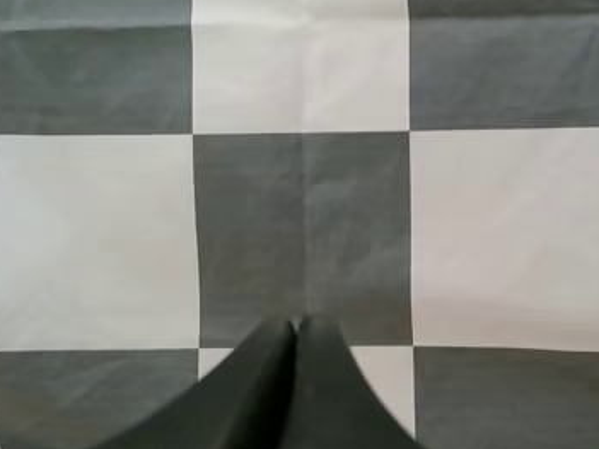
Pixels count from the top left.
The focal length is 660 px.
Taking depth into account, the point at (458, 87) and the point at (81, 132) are 26.9 centimetres apart.
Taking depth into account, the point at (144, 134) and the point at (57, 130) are 6.4 centimetres apart.
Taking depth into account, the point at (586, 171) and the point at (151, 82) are 30.7 centimetres apart.
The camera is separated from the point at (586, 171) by 42.4 centimetres.
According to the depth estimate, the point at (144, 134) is 48.1 centimetres from the camera.
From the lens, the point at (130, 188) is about 48.9 centimetres away.
